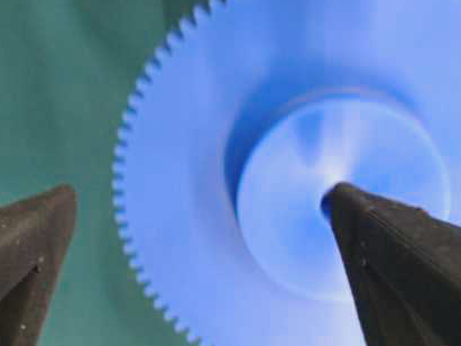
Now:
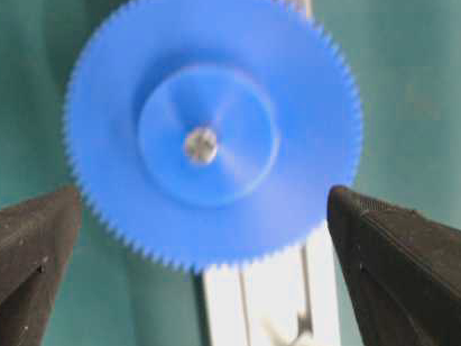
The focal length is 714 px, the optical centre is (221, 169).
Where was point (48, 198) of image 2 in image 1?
on the gripper
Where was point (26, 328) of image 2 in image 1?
on the gripper
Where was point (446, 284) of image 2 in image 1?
on the gripper
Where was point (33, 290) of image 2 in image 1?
on the gripper
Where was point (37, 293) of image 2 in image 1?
on the gripper
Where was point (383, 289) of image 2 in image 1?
on the gripper
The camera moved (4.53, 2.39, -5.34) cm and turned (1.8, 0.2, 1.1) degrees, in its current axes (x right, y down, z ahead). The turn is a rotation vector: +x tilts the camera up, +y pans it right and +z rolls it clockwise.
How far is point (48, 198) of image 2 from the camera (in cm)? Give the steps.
In image 1: it moves with the camera, so can't triangulate
Estimated depth ≈ 14.8 cm
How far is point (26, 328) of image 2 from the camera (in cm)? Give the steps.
In image 1: it moves with the camera, so can't triangulate
Estimated depth ≈ 13.4 cm
